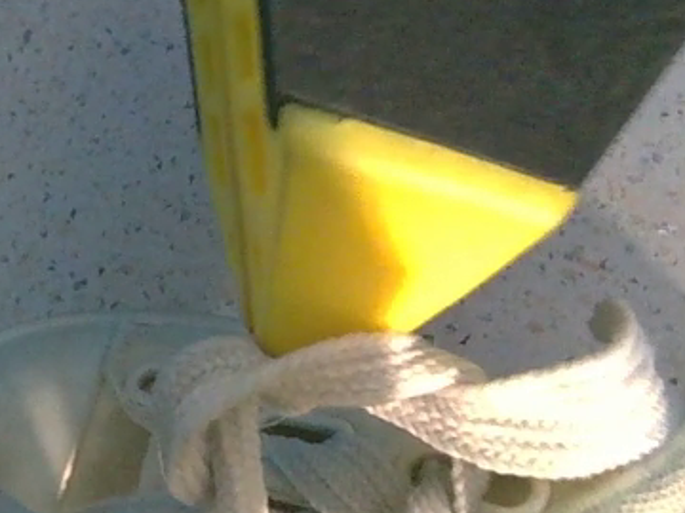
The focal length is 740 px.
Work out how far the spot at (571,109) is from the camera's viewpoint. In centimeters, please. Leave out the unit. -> 8.2
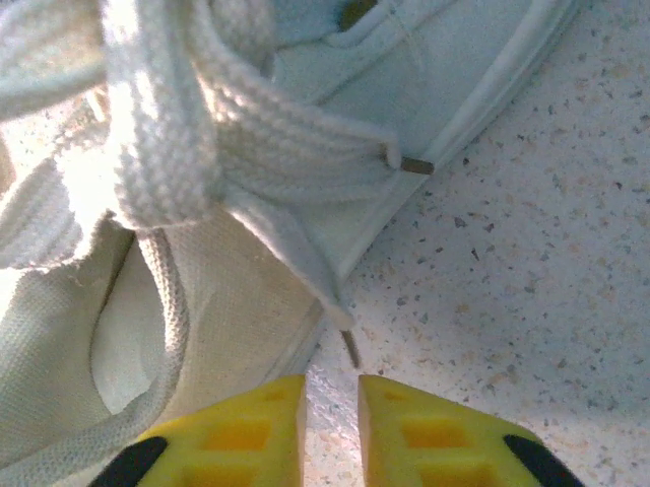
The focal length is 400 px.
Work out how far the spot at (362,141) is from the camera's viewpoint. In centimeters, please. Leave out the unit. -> 7.7
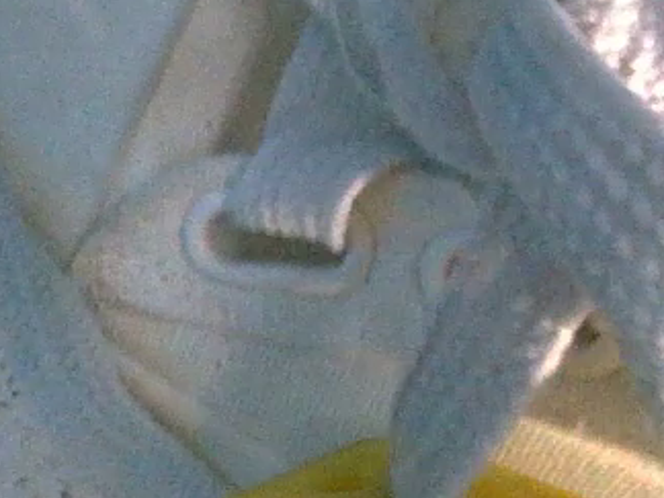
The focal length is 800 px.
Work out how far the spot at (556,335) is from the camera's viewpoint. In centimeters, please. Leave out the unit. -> 6.2
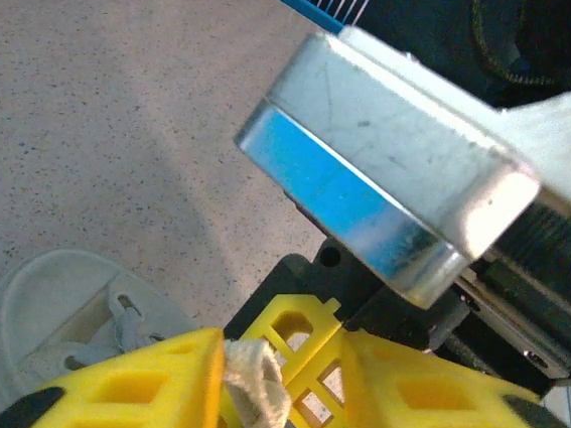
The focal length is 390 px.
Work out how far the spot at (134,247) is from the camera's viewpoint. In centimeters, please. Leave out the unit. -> 29.4
